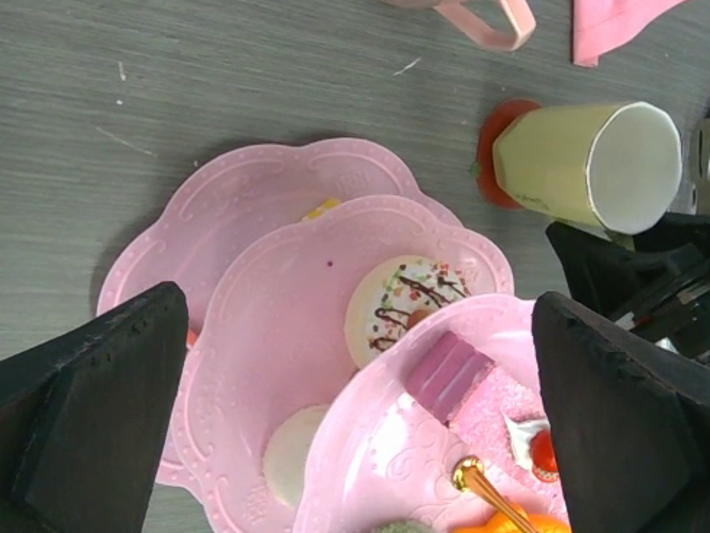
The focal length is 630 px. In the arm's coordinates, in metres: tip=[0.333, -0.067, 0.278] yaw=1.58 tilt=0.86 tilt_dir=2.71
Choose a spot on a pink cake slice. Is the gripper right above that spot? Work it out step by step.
Pink cake slice: at (454, 367)
Going straight down, the gripper lands at: (177, 212)
Error right in the image ≈ 0.054 m
Error up in the image ≈ -0.036 m
Image right, in the arm's axes = (cos(yaw), sin(yaw)) = (cos(1.58), sin(1.58)) = (-0.009, 1.000)
Image up, in the arm's axes = (-sin(yaw), cos(yaw)) = (-1.000, -0.009)
Move = error right × image right + error up × image up = 0.054 × (-0.009, 1.000) + (-0.036) × (-1.000, -0.009) = (0.036, 0.054) m
Target = tip + move = (0.333, -0.067) + (0.036, 0.054) = (0.369, -0.013) m
Length of the move = √(0.036² + 0.054²) = 0.065 m
Lined up (within 0.02 m)? 0.065 ≥ 0.02, so no
